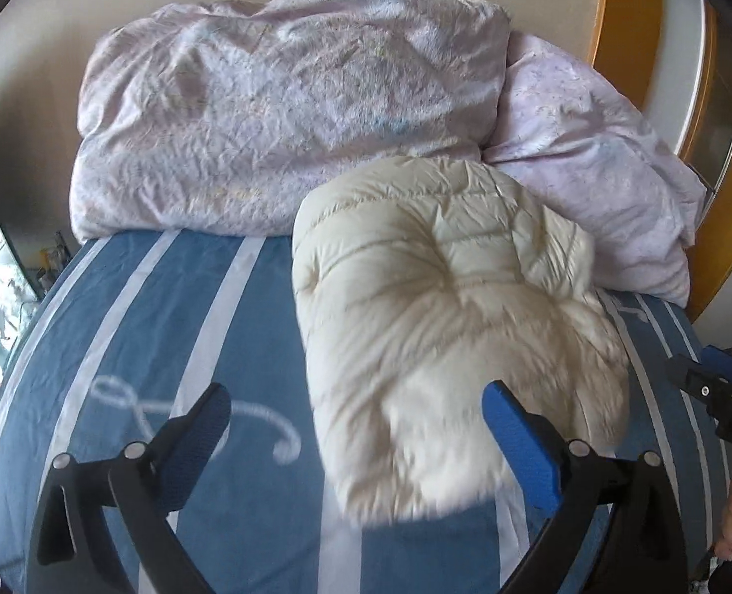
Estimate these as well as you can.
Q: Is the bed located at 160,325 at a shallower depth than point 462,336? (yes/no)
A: No
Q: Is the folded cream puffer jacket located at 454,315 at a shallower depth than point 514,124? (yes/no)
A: Yes
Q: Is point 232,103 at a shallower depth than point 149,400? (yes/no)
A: No
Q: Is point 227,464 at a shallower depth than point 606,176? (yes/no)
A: Yes
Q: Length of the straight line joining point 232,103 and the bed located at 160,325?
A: The straight-line distance between point 232,103 and the bed located at 160,325 is 0.268 meters.
